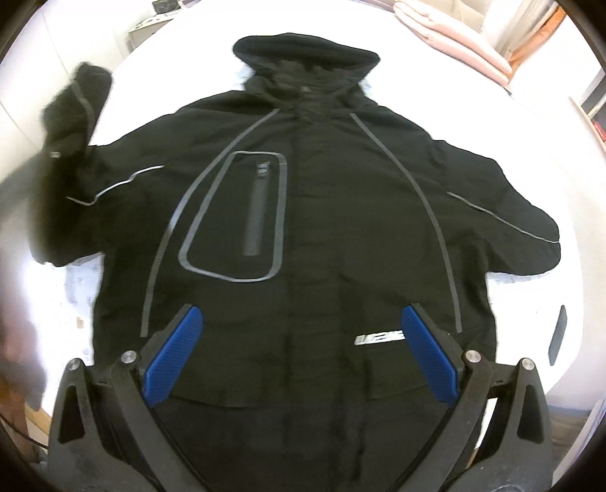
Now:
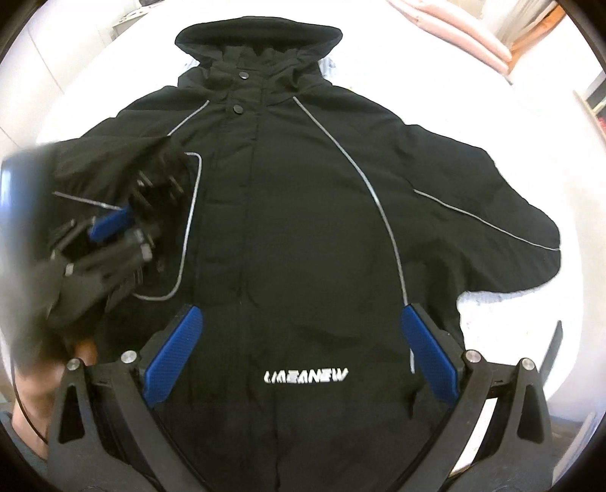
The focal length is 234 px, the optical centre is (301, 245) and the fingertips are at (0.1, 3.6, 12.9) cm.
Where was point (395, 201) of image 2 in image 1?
[437, 201]
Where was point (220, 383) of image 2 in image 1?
[321, 357]
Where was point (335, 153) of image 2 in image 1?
[390, 163]
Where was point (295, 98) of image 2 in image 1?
[352, 115]
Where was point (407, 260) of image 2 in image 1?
[449, 245]
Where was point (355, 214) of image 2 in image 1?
[411, 211]
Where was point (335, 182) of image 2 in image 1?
[393, 185]
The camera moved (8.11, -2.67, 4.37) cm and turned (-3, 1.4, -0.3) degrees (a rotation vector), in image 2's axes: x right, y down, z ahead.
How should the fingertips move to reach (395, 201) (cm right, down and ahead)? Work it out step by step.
Same point in image 1: (437, 201)
Lens distortion: too large to triangulate
Estimated depth ~ 24.4 cm
Right of the camera ~ 10.6 cm
Down from the camera ~ -4.9 cm
Offset = (right, down, depth) - fingertips = (10.6, -4.9, 24.4) - (0.1, 3.6, 12.9) = (10.5, -8.5, 11.5) cm
Is that point where the fingertips would close? no
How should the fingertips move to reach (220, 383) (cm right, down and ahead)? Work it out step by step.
Same point in image 1: (321, 357)
Lens distortion: too large to triangulate
Estimated depth ~ 16.5 cm
Right of the camera ~ -6.9 cm
Down from the camera ~ 11.9 cm
Offset = (right, down, depth) - fingertips = (-6.9, 11.9, 16.5) - (0.1, 3.6, 12.9) = (-7.0, 8.3, 3.6) cm
Is that point where the fingertips would close? no
